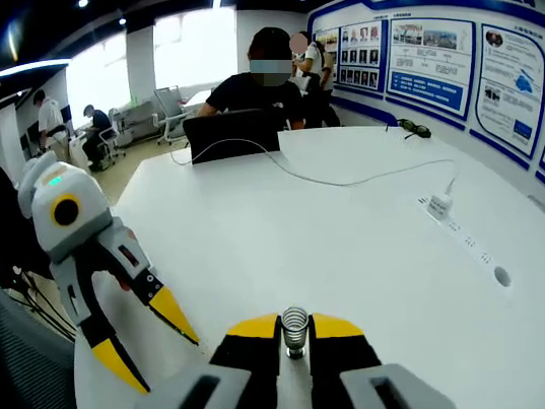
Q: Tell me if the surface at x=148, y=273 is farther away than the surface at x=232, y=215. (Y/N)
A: N
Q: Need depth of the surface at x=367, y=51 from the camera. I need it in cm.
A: 220.1
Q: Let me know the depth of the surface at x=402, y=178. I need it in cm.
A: 40.2
